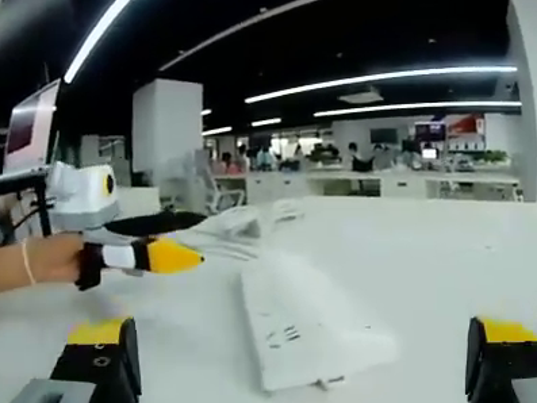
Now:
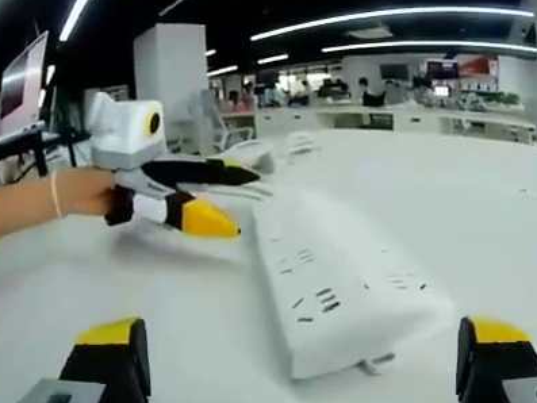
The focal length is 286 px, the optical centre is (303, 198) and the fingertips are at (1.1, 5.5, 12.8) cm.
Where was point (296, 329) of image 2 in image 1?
[268, 353]
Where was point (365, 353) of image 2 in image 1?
[321, 374]
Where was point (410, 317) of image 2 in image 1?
[357, 349]
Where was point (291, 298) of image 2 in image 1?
[266, 332]
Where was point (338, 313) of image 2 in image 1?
[299, 342]
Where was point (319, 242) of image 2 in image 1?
[291, 294]
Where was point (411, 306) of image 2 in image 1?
[358, 341]
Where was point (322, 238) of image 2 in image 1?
[293, 291]
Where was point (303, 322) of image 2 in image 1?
[273, 348]
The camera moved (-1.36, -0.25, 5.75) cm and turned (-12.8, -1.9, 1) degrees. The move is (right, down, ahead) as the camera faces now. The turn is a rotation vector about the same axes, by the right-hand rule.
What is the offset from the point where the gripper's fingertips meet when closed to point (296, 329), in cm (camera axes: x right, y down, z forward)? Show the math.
Match in image 1: (268, 353)
Lens distortion: too large to triangulate
Depth: about 13.9 cm
Right of the camera: about -0.4 cm
Down from the camera: about 6.8 cm
From the fingertips = (right, down, depth) - fingertips = (-0.4, 6.8, 13.9) - (1.1, 5.5, 12.8) = (-1.5, 1.3, 1.1) cm
If I closed now, would that point be between the fingertips? maybe
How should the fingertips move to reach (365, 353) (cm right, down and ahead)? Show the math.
Match in image 1: (321, 374)
Lens distortion: too large to triangulate
Depth: about 13.4 cm
Right of the camera: about 3.3 cm
Down from the camera: about 8.3 cm
From the fingertips = (right, down, depth) - fingertips = (3.3, 8.3, 13.4) - (1.1, 5.5, 12.8) = (2.2, 2.8, 0.6) cm
If I closed now, would that point be between the fingertips? no
